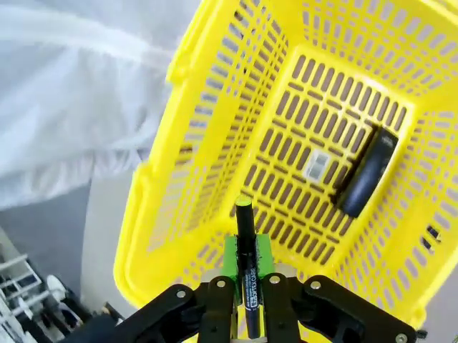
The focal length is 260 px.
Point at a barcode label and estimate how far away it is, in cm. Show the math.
Pixel: (317, 164)
Edge pixels: (310, 179), (323, 152)
Size in the image = sqrt((323 - 310)^2 + (179 - 152)^2) = 30 px
Actual size: about 4.0 cm
Depth = focal length * actual size / size in the image = 260 * 4.0 / 30 = 34.7 cm
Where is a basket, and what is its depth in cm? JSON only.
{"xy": [283, 83], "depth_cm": 32.3}
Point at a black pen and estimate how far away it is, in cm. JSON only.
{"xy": [245, 221], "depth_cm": 13.9}
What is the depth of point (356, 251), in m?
0.30
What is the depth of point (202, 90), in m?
0.20
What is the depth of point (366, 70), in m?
0.27
